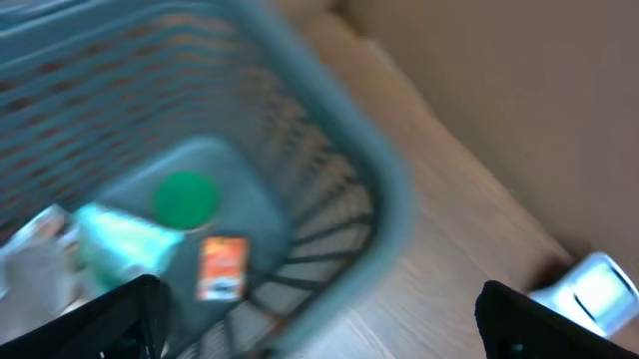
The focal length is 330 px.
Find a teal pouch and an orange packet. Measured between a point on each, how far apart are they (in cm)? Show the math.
Teal pouch: at (121, 239), depth ~ 38.7 cm
Orange packet: at (222, 268), depth ~ 40.4 cm
Offset in the image plane ~ 12.3 cm
Depth offset = 40.4 - 38.7 = 1.7 cm
Distance = sqrt(offset in the image plane**2 + depth offset**2) = sqrt(12.3**2 + 1.7**2) = 12.4 cm
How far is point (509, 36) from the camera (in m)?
0.472
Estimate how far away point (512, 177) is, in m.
0.612
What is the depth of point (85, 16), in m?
0.237
